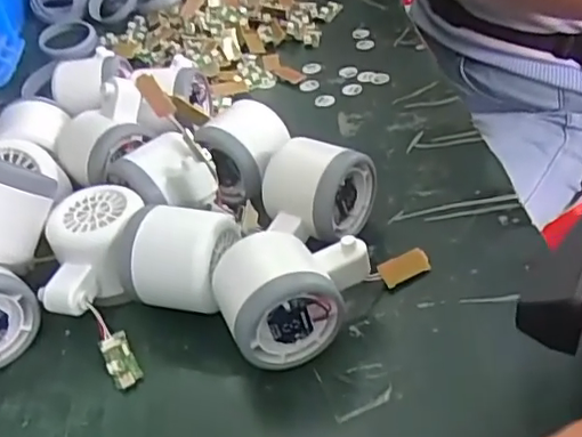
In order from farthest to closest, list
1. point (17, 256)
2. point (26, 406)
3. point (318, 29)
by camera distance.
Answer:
point (318, 29) → point (17, 256) → point (26, 406)

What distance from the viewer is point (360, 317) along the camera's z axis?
0.37 metres

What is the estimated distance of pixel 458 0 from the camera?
725 millimetres

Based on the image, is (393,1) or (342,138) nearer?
(342,138)

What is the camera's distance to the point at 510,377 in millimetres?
324

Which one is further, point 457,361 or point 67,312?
point 67,312

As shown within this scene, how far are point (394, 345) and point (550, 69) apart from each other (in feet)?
1.67

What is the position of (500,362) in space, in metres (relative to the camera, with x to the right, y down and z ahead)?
(0.111, 0.076, 0.333)

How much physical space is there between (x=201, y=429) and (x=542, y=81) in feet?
1.94

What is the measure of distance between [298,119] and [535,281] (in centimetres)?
26.1

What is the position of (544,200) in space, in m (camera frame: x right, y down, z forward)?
(0.298, -0.022, 0.748)

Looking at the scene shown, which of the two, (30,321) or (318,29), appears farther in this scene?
(318,29)

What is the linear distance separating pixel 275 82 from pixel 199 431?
35.3 cm

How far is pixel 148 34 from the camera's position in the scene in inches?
27.46

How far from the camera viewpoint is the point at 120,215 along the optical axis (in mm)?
392

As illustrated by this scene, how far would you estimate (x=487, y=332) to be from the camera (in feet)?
1.14

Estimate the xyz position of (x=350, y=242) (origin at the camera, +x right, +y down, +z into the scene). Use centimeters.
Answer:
(3.2, 1.3, 35.0)

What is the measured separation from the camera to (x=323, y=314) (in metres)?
0.34

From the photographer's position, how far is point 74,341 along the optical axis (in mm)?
390

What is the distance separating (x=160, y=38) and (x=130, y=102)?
0.755 ft

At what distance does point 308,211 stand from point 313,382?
0.11 meters

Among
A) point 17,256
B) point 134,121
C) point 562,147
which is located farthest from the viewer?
point 562,147

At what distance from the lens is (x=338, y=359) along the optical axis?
0.35 meters
